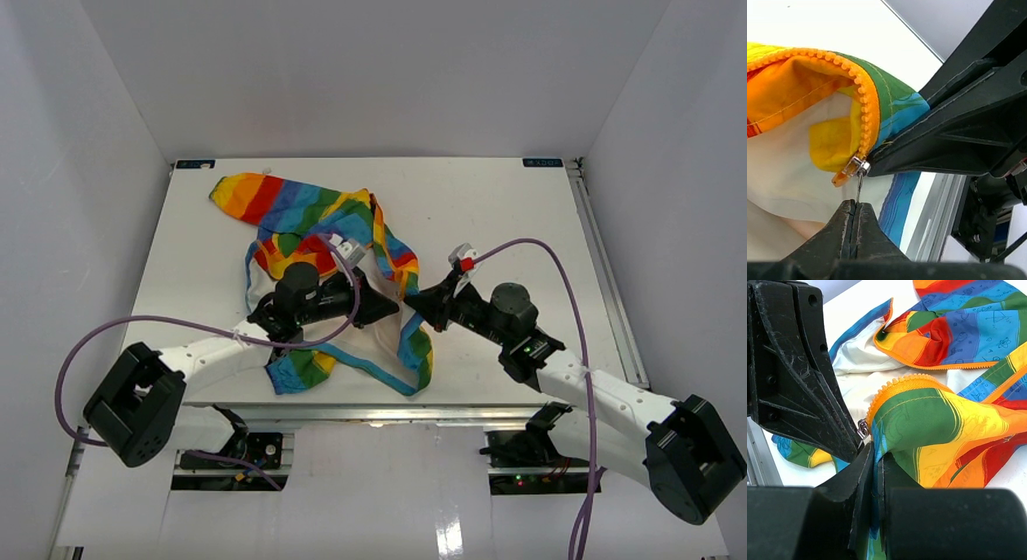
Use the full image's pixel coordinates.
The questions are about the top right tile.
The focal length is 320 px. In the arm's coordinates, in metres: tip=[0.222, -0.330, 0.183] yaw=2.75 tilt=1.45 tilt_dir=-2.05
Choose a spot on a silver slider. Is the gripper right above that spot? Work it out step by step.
Silver slider: at (851, 168)
Spot straight below the gripper: (751, 278)
Gap right in the image ~ -0.009 m, ignoring height (the point only appears right of the landing spot because of the viewpoint)
Gap up in the image ~ 0.015 m
Image right, in the arm's axes = (cos(yaw), sin(yaw)) = (cos(2.75), sin(2.75)) = (-0.924, 0.382)
Image up, in the arm's axes = (-sin(yaw), cos(yaw)) = (-0.382, -0.924)
Move = gap right * image right + gap up * image up = -0.009 * (-0.924, 0.382) + 0.015 * (-0.382, -0.924) = (0.003, -0.017) m
Target = tip + move = (0.222, -0.330) + (0.003, -0.017) = (0.225, -0.347) m
Length of the move = sqrt(0.003**2 + (-0.017)**2) = 0.017 m
Lined up (within 0.02 m)? 0.017 < 0.02, so yes
